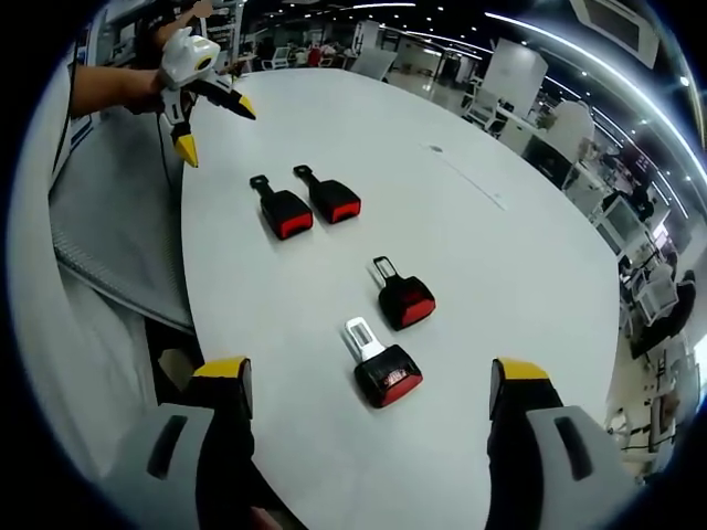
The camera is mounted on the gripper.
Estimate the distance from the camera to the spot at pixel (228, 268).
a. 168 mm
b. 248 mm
b
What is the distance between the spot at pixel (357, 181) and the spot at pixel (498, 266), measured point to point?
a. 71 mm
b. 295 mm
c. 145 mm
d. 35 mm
b
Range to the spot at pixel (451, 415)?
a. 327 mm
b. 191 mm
b
